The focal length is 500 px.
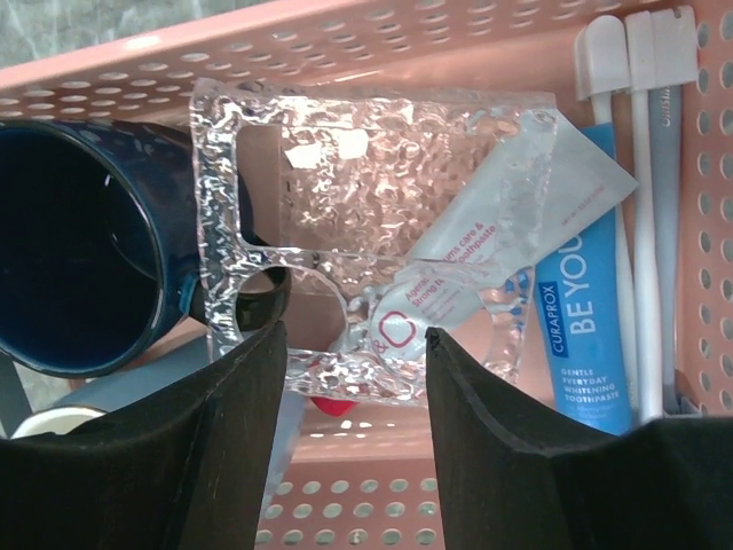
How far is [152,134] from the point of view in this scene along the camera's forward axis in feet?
0.604

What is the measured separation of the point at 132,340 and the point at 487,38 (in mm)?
178

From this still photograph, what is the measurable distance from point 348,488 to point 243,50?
0.652ft

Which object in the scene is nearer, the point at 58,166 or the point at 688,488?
the point at 688,488

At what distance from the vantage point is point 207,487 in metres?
0.081

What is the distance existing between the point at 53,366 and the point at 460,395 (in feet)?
0.516

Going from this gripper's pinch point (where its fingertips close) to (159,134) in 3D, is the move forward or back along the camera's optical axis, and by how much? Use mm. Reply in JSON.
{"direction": "forward", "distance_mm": 39}

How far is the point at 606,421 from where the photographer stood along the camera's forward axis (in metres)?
0.205

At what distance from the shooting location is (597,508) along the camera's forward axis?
0.138 feet

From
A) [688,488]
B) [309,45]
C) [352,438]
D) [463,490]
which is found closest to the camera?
[688,488]

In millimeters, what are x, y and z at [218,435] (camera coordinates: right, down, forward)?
(-26, 28, 86)

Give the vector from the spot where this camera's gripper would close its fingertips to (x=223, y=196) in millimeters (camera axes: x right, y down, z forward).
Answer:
(-39, -42, 0)

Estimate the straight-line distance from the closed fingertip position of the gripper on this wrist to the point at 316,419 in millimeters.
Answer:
133

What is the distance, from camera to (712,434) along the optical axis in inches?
1.29

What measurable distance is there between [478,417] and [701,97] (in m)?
0.164

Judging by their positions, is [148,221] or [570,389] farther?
[570,389]

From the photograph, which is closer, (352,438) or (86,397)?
(86,397)

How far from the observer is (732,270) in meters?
0.169

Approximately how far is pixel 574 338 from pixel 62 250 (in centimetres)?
21.8

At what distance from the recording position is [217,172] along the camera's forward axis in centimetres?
14.7

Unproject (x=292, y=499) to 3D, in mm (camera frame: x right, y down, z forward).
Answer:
(-36, 109, 243)

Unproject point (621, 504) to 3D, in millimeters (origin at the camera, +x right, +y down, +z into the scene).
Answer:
(20, 18, 38)

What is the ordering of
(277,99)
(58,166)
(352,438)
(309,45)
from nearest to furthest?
(277,99) → (309,45) → (58,166) → (352,438)

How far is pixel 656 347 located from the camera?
20.0 centimetres

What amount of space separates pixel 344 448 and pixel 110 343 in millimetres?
134

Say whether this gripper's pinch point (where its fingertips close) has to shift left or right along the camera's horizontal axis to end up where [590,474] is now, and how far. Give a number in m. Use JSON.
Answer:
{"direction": "right", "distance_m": 0.024}

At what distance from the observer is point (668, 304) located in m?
0.207
